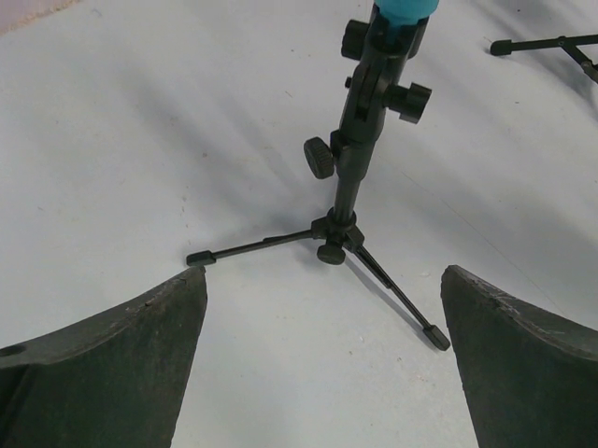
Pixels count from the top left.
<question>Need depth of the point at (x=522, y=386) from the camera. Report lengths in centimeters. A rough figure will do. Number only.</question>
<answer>8</answer>
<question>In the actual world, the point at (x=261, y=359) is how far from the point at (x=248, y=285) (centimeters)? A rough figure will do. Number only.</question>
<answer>6</answer>
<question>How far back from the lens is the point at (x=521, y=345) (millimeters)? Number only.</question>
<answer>84</answer>
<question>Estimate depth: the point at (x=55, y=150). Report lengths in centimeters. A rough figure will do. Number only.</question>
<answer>38</answer>
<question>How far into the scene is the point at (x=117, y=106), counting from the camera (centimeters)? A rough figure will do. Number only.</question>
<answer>40</answer>
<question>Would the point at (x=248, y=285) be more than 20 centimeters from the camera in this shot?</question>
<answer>Yes.</answer>
